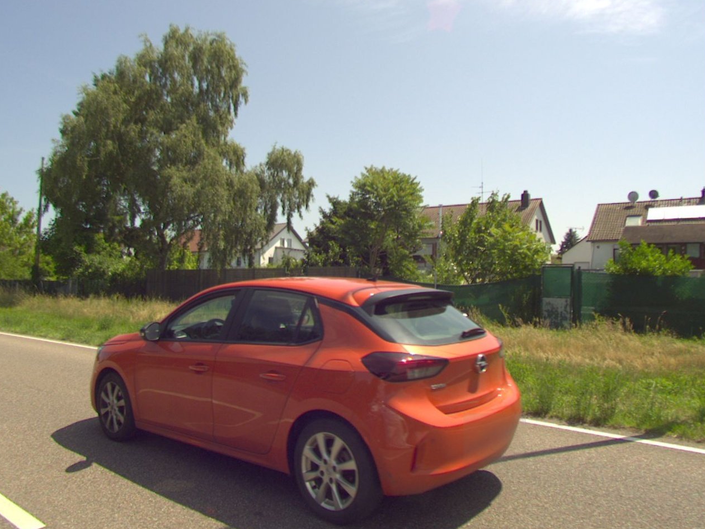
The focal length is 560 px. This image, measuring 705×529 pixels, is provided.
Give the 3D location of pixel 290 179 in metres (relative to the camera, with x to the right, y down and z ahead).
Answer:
(-3.48, -4.60, 30.85)

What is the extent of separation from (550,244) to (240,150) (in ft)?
61.2

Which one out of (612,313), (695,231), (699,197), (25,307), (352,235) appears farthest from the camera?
(699,197)

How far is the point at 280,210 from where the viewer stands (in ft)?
109

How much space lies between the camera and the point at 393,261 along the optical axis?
75.1ft

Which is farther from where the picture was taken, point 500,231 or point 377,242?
point 377,242

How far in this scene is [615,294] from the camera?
16.1m

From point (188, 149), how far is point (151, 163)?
1867mm

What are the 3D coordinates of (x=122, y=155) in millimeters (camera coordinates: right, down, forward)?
(-12161, -5595, 28759)

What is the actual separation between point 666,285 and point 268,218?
21243 millimetres

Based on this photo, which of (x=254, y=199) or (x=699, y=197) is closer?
(x=254, y=199)

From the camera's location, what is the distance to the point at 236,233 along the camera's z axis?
29788mm

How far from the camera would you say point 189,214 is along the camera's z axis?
2626cm

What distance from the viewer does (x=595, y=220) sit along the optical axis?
169 ft

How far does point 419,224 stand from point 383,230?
8.97ft

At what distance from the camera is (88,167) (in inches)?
1052

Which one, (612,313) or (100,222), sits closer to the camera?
(612,313)

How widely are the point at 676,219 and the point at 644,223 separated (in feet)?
7.66

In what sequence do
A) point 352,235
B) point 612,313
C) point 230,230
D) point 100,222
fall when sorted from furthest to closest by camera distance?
point 100,222
point 230,230
point 352,235
point 612,313

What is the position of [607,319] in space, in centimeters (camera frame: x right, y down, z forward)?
(714, 149, 1619)

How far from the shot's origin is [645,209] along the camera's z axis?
5073cm

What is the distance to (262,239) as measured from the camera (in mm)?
28913

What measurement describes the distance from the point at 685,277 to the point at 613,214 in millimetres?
39505
